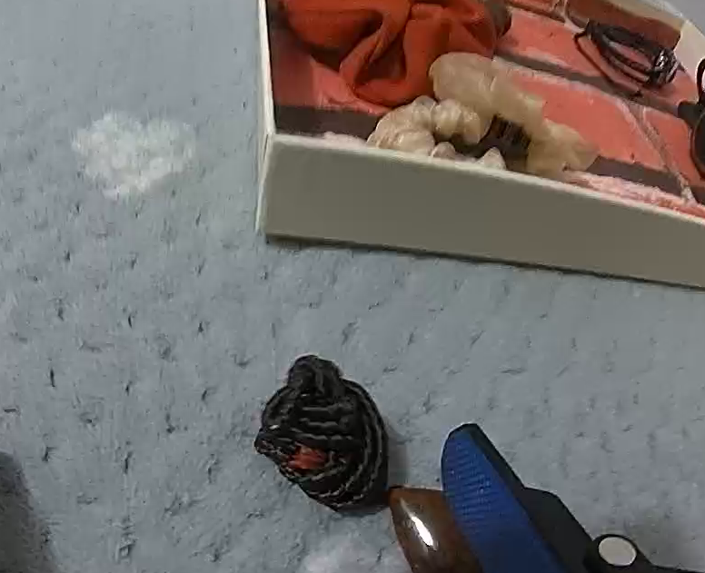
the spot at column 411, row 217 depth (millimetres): 153
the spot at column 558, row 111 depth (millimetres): 243
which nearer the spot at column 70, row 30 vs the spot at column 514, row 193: spot at column 514, row 193
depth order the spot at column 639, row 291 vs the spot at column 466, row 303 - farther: spot at column 639, row 291
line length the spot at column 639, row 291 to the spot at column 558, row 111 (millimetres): 99
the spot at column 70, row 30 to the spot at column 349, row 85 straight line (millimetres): 123
